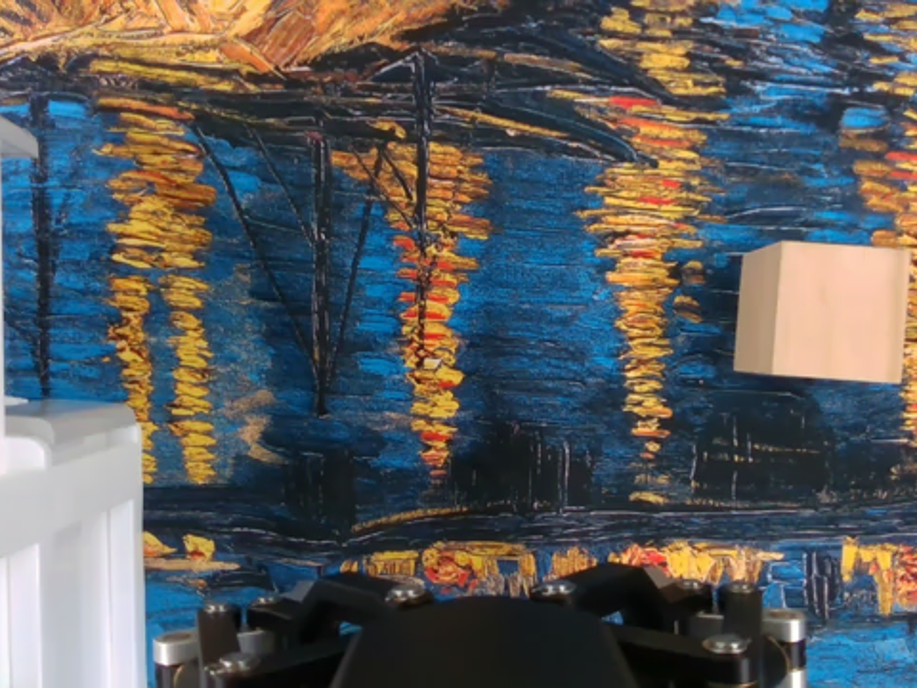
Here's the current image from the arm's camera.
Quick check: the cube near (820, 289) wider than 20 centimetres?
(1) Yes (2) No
2
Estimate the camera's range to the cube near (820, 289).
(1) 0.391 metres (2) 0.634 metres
1
